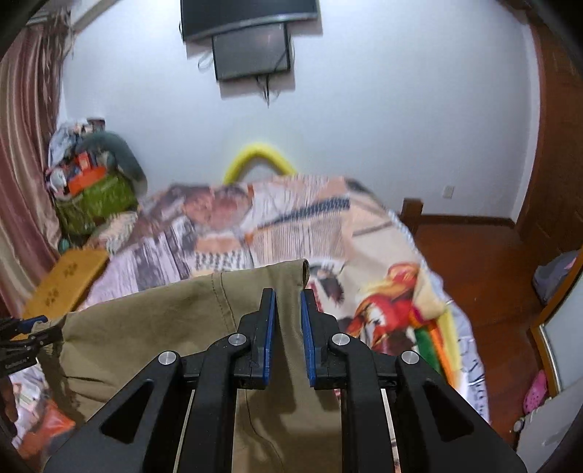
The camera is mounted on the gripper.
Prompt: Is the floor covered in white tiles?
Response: No, the visible floor is reddish-brown and looks like wood.

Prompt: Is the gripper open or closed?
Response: The gripper looks slightly open, with a narrow gap between its dark fingers.

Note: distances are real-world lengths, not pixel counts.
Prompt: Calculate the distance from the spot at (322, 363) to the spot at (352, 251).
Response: I get 0.338 meters.

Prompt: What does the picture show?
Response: A robot gripper is at an olive-grey cloth in a room with a patterned cover, pale walls and a brown floor.

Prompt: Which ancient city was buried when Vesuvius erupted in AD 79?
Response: Pompeii

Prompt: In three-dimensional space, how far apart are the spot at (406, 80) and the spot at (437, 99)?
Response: Looks like 0.232 meters.

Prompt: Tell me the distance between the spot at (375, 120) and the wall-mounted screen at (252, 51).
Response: 0.760 meters or so.

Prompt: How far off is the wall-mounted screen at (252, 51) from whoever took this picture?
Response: Around 0.836 meters.

